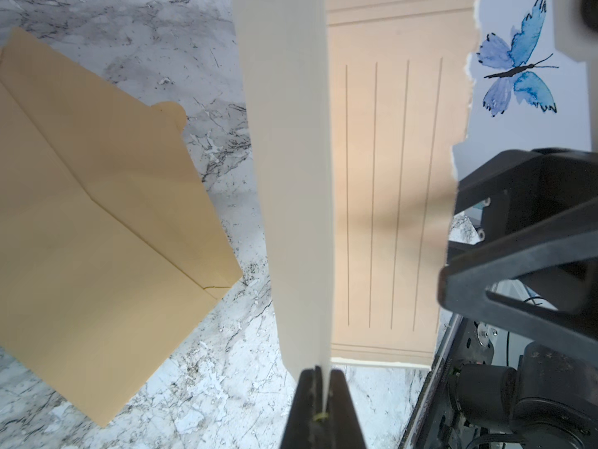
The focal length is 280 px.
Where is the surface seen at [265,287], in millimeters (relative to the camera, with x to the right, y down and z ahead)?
(-29, 54, 256)

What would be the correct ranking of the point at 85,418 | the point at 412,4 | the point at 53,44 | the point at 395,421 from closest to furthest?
the point at 412,4
the point at 85,418
the point at 53,44
the point at 395,421

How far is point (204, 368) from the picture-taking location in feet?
0.70

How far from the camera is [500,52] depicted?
0.40 m

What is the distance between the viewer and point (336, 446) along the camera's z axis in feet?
0.20

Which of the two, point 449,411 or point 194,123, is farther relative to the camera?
point 449,411

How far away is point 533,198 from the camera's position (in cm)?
12.4

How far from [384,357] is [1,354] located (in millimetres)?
209

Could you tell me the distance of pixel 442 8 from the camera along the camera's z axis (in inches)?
3.16

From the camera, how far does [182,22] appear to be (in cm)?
28.3

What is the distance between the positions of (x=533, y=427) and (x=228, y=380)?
0.27m

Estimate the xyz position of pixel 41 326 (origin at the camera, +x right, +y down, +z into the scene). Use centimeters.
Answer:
(-15.3, 5.7, 17.7)

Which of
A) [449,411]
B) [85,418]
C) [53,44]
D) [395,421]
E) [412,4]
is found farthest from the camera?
[449,411]

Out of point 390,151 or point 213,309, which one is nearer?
point 390,151

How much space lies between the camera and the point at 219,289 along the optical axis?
235 mm

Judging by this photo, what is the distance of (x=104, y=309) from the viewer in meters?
0.19

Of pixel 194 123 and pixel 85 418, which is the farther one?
pixel 194 123

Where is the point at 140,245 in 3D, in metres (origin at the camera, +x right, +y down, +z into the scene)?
(-0.116, 0.015, 0.213)

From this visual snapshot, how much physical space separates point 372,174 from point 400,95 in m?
0.03

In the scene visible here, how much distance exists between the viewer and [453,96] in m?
0.09

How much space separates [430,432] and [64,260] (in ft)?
1.20

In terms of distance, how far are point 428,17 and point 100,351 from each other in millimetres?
238

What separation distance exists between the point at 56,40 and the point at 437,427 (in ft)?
1.60
